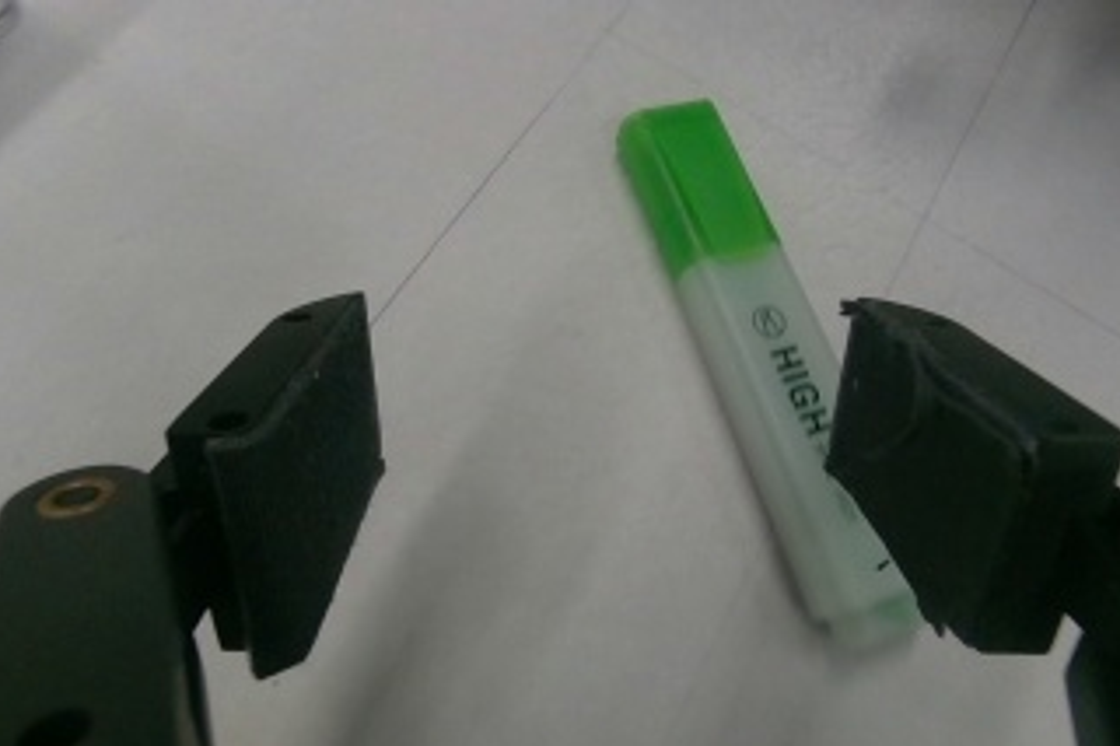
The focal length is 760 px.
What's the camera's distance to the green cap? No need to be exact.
Approx. 163 millimetres.

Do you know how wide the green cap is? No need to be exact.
Approx. 23 millimetres.

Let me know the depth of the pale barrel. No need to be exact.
Approx. 148 millimetres.

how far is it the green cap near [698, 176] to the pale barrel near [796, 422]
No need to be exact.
Approx. 57 millimetres.

